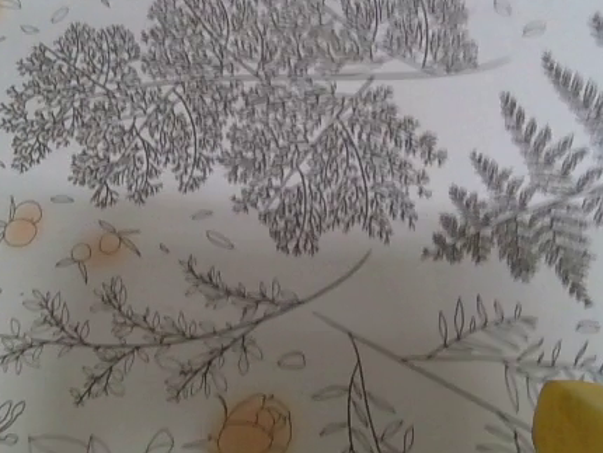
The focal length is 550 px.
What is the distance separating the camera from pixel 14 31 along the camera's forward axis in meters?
0.188

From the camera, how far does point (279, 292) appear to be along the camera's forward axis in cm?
14.7

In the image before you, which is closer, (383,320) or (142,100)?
(383,320)

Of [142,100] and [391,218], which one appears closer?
[391,218]

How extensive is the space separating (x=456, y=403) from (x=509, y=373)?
0.015 meters

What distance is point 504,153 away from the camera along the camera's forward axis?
0.155m

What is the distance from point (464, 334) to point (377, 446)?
3.5 cm

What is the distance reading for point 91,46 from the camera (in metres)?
0.182

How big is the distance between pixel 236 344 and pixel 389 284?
4.3 cm

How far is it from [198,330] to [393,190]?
0.216ft

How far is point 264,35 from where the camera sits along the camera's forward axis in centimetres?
17.6

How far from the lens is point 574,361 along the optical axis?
0.136 m

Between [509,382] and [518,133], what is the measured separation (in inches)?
2.63

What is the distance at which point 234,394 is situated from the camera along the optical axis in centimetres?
14.0

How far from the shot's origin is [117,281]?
153 mm

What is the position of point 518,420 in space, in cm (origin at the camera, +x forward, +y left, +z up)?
(13.2, -5.0, -4.5)

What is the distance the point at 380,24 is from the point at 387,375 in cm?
10.6

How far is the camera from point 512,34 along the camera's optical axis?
6.57 inches

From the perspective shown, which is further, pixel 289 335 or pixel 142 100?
pixel 142 100

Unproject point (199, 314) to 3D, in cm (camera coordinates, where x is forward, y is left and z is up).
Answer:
(14.7, 2.8, -2.4)

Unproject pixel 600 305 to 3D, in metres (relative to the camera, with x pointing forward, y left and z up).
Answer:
(0.139, -0.072, -0.019)
